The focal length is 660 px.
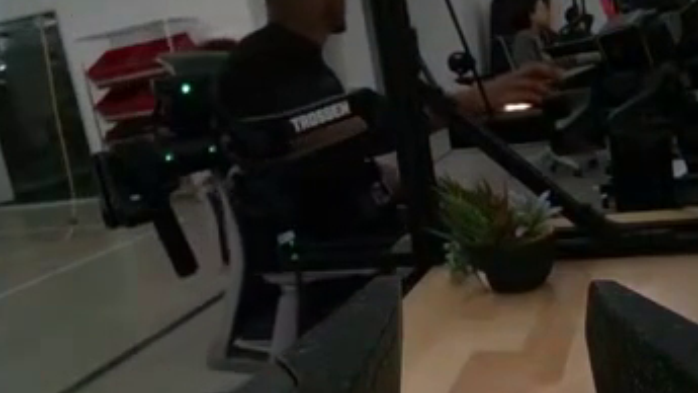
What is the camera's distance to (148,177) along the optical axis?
858mm

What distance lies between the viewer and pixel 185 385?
7.888ft

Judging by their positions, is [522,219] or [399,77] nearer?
[522,219]

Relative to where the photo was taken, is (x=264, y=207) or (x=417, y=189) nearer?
(x=417, y=189)

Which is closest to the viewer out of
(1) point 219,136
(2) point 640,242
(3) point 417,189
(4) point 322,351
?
(4) point 322,351

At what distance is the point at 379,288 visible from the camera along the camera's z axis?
103 mm

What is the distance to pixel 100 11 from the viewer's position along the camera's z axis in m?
5.28

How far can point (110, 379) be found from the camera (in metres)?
2.59

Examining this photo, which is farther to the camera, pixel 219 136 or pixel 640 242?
pixel 219 136

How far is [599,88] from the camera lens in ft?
2.06

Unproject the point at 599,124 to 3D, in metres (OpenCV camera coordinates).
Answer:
(0.239, -0.068, 0.604)

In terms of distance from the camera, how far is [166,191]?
2.850 ft

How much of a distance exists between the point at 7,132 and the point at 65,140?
1.538 feet

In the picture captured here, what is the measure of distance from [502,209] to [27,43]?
5585 millimetres

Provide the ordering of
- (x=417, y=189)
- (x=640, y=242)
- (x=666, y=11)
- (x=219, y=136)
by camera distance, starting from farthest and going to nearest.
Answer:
(x=219, y=136) > (x=417, y=189) > (x=640, y=242) > (x=666, y=11)

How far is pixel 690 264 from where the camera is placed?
2.143 feet

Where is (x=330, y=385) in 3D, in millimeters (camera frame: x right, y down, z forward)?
(-2, 20, 70)

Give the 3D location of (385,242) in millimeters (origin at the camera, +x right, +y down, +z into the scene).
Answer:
(51, 61, 887)

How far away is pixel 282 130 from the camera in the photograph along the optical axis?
0.90m

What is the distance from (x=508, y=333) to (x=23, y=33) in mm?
5679

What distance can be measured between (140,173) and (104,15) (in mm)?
4889

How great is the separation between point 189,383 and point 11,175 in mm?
3902

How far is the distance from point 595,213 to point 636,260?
6.8cm
